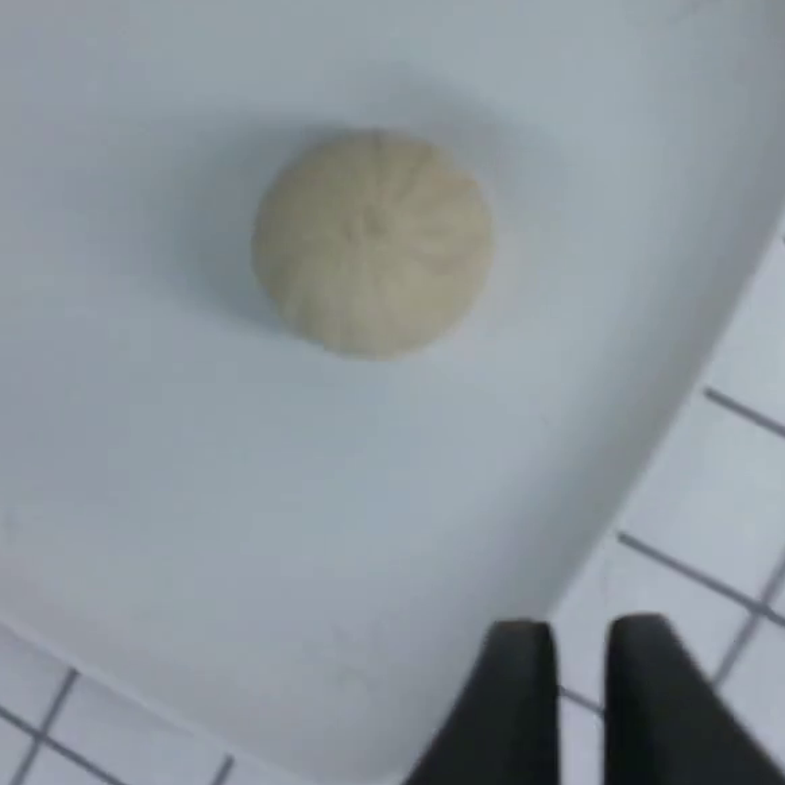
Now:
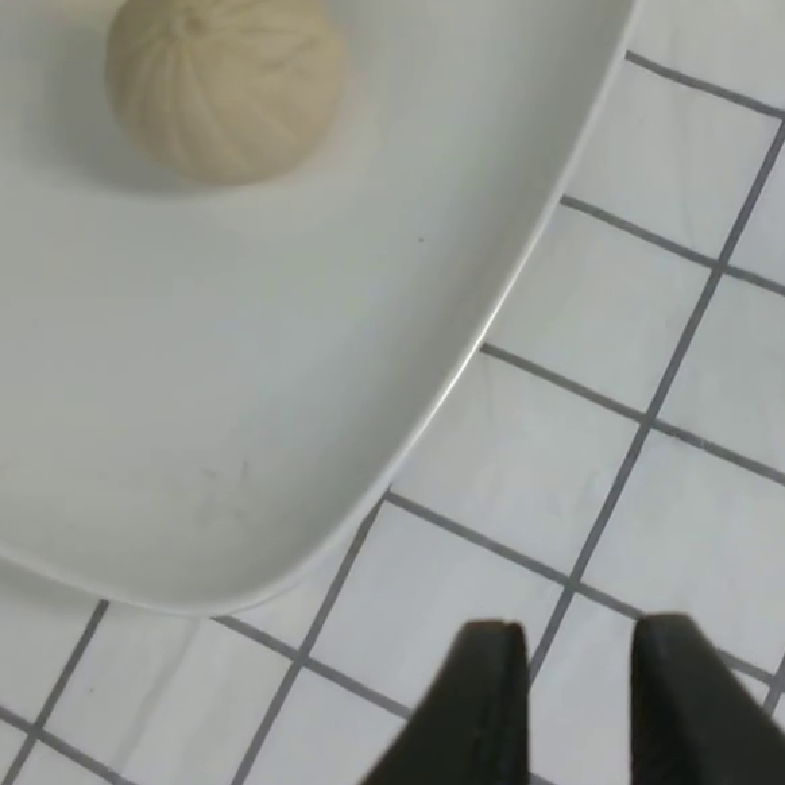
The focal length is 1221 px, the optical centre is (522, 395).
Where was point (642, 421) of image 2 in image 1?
[754, 610]
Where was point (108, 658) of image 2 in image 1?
[259, 778]
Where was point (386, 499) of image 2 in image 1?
hidden
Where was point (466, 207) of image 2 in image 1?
[595, 390]
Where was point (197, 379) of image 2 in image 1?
[332, 542]
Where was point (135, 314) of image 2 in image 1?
[270, 471]
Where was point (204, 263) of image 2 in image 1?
[335, 424]
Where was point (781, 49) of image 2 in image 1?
out of view
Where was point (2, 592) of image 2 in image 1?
[160, 710]
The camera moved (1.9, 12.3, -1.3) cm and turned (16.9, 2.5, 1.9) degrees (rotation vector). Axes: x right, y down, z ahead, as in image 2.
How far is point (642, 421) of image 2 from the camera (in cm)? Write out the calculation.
In image 1: (754, 610)
Lens distortion: small
Without the rotation = (754, 610) rotated by (-16.9, -2.5, -1.9) degrees = (734, 1002)
Parallax in y = 1002 − 421 = 581 px
Pixels from centre = 1002 − 395 = 607 px
Depth = (focal length × move down − pixels from centre × move ahead) / parallax = (1221 × 12.3 − 607 × (-1.3)) / 581 = (15018.3 − (-789.1)) / 581 = 15807.4 / 581 = 27.2 cm
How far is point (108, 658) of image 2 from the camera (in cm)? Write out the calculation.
In image 1: (259, 778)
Lens distortion: small
Without the rotation = (259, 778) rotated by (-16.9, -2.5, -1.9) degrees = (178, 1248)
Parallax in y = 1248 − 658 = 590 px
Pixels from centre = 1248 − 395 = 853 px
Depth = (focal length × move down − pixels from centre × move ahead) / parallax = (1221 × 12.3 − 853 × (-1.3)) / 590 = (15018.3 − (-1108.9)) / 590 = 16127.2 / 590 = 27.3 cm
